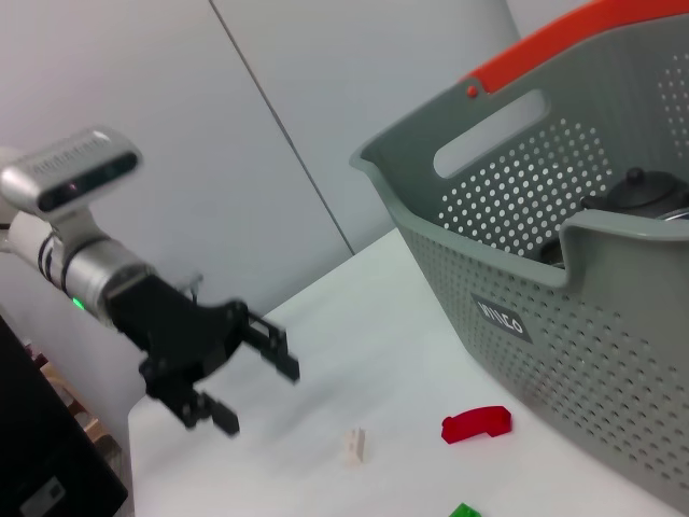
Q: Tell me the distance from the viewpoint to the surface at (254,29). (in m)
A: From where the picture was taken, the surface at (254,29) is about 0.792m away.
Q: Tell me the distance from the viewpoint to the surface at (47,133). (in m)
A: From where the picture was taken, the surface at (47,133) is about 0.744m away.
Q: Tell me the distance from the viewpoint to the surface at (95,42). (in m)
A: From where the picture was taken, the surface at (95,42) is about 0.736m away.
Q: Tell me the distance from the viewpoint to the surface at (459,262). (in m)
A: From where the picture was taken, the surface at (459,262) is about 0.391m away.
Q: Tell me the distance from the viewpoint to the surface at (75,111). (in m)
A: From where the picture was taken, the surface at (75,111) is about 0.748m away.
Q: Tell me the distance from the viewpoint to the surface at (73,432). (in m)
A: From where the picture was taken, the surface at (73,432) is about 0.794m away.
